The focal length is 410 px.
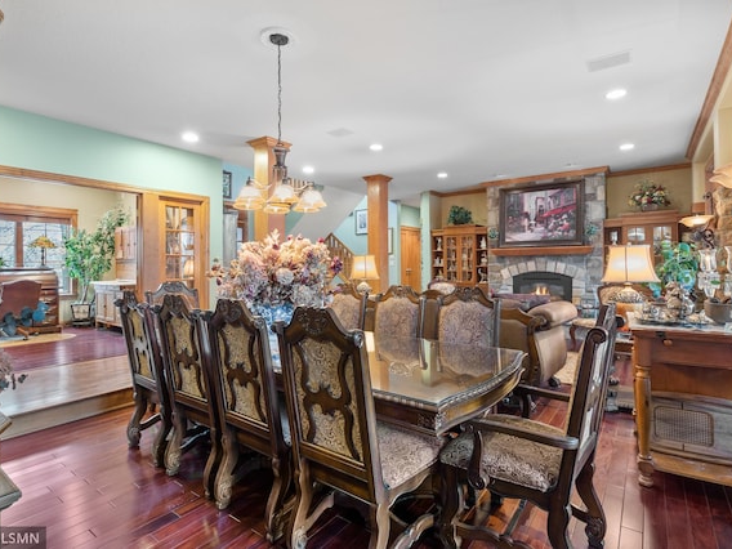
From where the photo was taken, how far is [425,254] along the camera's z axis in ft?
28.8

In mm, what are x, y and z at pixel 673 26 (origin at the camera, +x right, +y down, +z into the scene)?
(2030, -1636, 2634)

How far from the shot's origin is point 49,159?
4.26m

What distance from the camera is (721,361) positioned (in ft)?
6.78

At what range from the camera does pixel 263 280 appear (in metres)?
2.48

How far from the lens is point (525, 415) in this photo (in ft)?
7.77

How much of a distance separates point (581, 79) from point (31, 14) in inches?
155

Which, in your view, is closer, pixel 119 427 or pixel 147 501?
pixel 147 501

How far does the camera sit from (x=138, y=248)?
514cm

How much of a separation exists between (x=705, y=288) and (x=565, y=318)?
128cm

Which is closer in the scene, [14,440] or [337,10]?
[337,10]

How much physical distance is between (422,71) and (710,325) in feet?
8.57

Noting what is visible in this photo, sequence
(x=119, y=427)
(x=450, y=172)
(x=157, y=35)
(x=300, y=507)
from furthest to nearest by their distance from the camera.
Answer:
(x=450, y=172), (x=119, y=427), (x=157, y=35), (x=300, y=507)

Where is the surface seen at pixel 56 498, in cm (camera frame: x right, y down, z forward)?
(-167, 121, 223)

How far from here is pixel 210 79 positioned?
11.1 ft

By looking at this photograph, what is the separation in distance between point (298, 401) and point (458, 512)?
825 mm

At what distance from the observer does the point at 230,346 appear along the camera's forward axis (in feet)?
6.65

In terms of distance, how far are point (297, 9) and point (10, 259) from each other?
7827 mm

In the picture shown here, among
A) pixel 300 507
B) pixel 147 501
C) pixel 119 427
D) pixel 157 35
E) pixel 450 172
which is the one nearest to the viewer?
pixel 300 507

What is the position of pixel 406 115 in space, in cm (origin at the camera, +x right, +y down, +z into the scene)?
(42, -163, 416)

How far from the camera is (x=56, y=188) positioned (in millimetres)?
7611

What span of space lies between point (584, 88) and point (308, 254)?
2923 millimetres

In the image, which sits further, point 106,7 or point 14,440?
point 14,440
